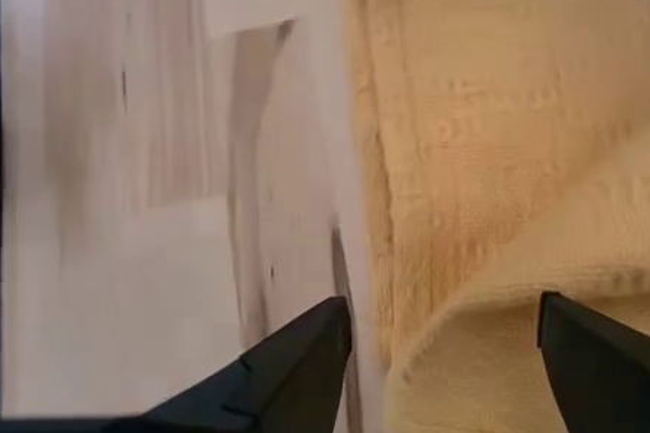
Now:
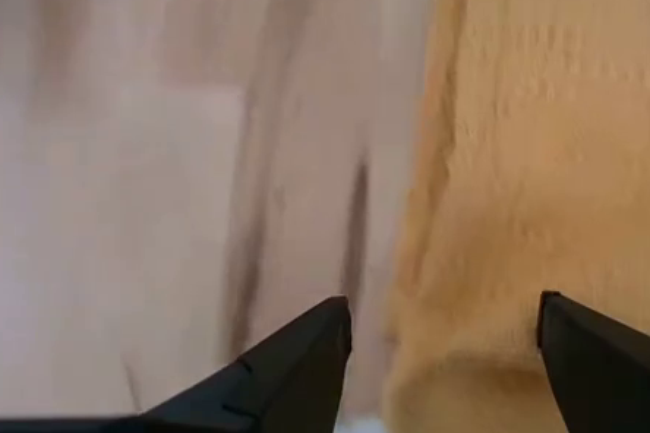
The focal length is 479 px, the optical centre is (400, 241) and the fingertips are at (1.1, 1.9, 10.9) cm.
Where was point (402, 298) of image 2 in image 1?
[386, 330]
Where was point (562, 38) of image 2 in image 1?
[460, 84]
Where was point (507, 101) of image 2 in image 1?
[427, 146]
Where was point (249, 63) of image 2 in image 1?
[225, 175]
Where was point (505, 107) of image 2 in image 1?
[427, 152]
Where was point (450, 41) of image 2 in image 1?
[371, 115]
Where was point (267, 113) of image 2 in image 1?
[247, 207]
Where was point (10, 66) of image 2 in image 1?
[40, 221]
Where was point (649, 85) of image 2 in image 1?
[540, 101]
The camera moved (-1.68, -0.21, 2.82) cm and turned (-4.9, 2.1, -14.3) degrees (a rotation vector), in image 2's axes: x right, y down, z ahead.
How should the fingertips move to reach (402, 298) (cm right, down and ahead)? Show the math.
Same point in image 1: (386, 330)
Lens distortion: small
Corrected for the turn = (386, 330) rotated by (4.9, -2.1, 14.3) degrees = (353, 280)
Shift in x = 353 - 402 = -49 px
Pixels from centre = 353 - 400 = -47 px
Depth = (focal length × move right - pixels from centre × move ahead) / shift = (479 × (-1.68) - (-47) × 2.82) / (-49) = (-804.72 - (-132.54)) / (-49) = -672.18 / (-49) = 13.7 cm
Right of the camera = (x - centre x) × depth / focal length = (402 - 400) × 13.7 / 479 = 0.1 cm
Down from the camera = (y - centre y) × depth / focal length = (298 - 241) × 13.7 / 479 = 1.6 cm
Offset = (right, down, depth) - fingertips = (0.1, 1.6, 13.7) - (1.1, 1.9, 10.9) = (-1.0, -0.3, 2.8) cm
Between the fingers? no
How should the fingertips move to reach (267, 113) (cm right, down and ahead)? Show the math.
Same point in image 1: (247, 207)
Lens distortion: small
Corrected for the turn = (247, 207) rotated by (4.9, -2.1, 14.3) degrees = (244, 125)
Shift in x = 244 - 267 = -23 px
Pixels from centre = 244 - 400 = -156 px
Depth = (focal length × move right - pixels from centre × move ahead) / shift = (479 × (-1.68) - (-156) × 2.82) / (-23) = (-804.72 - (-439.92)) / (-23) = -364.8 / (-23) = 15.9 cm
Right of the camera = (x - centre x) × depth / focal length = (267 - 400) × 15.9 / 479 = -4.4 cm
Down from the camera = (y - centre y) × depth / focal length = (113 - 241) × 15.9 / 479 = -4.2 cm
Offset = (right, down, depth) - fingertips = (-4.4, -4.2, 15.9) - (1.1, 1.9, 10.9) = (-5.5, -6.1, 5.0) cm
Between the fingers? no
